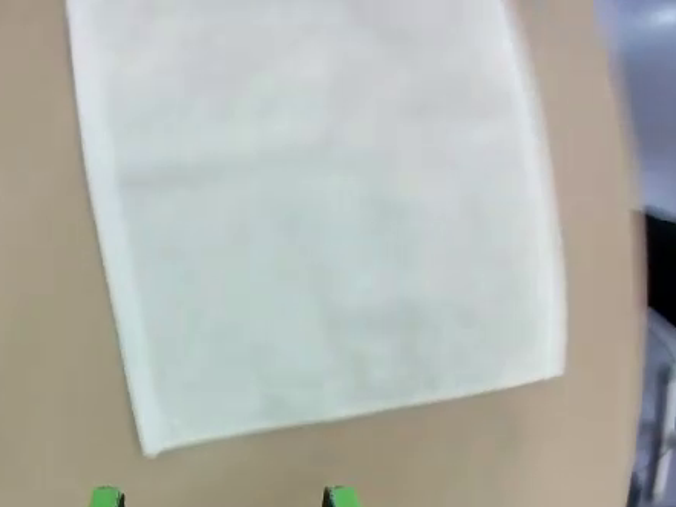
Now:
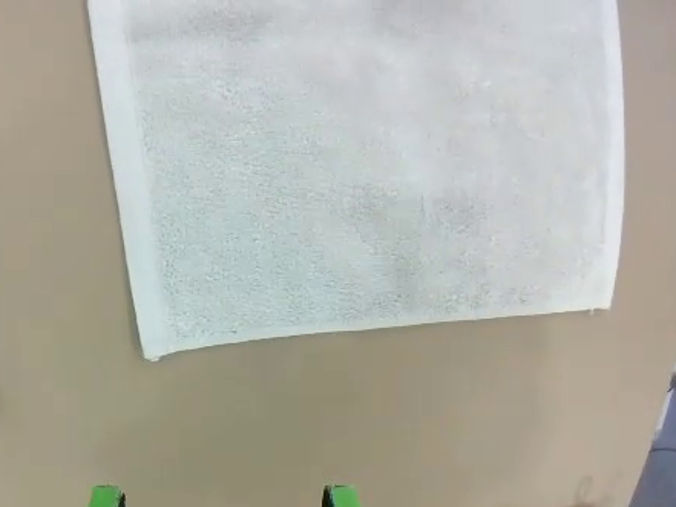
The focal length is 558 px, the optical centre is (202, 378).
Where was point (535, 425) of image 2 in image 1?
[507, 489]
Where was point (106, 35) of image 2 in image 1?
[102, 177]
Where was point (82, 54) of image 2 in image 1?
[83, 193]
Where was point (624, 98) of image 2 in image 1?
[557, 180]
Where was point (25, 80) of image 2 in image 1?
[37, 216]
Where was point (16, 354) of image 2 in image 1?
[34, 452]
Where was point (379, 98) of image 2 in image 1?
[333, 215]
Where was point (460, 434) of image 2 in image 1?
[435, 504]
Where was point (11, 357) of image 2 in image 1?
[30, 455]
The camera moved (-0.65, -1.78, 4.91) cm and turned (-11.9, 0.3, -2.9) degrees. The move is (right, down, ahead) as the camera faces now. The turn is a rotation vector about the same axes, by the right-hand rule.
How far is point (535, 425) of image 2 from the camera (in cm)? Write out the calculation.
Same point in image 1: (507, 489)
Lens distortion: too large to triangulate
Depth by eye ≈ 37.1 cm
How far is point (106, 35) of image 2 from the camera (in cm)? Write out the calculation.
Same point in image 1: (102, 177)
Lens distortion: too large to triangulate
Depth by eye ≈ 24.2 cm
